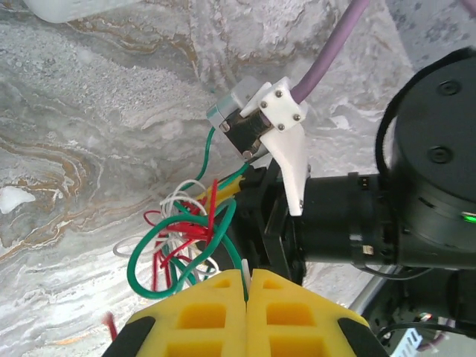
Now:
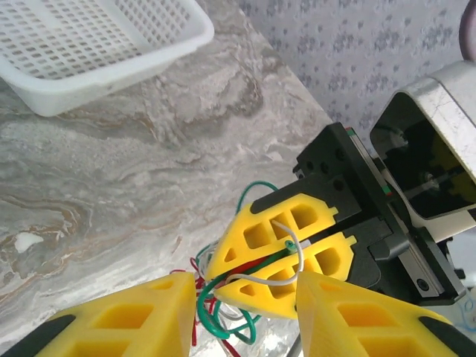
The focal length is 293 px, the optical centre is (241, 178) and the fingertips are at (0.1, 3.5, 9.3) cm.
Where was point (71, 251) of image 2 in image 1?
[70, 218]
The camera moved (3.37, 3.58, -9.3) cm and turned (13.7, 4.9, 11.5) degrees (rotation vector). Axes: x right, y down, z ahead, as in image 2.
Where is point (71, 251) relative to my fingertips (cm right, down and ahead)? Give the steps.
Same point in image 1: (70, 218)
Lens distortion: small
With the camera's turn undone = (70, 218) rotated by (-13.7, -4.9, -11.5) degrees = (39, 340)
Disparity in y = 340 - 251 = 89 px
Pixels from centre = 340 - 178 = 162 px
Depth = (focal length * move down - pixels from centre * move ahead) / disparity = (293 * 3.58 - 162 * (-9.3)) / 89 = (1048.94 - (-1506.6)) / 89 = 2555.54 / 89 = 28.7 cm
Right of the camera: about -16.9 cm
Down from the camera: about 7.3 cm
From the fingertips = (right, down, depth) - fingertips = (-16.9, 7.3, 28.7) - (0.1, 3.5, 9.3) = (-17.0, 3.8, 19.4) cm
Is that point where the fingertips would close? no
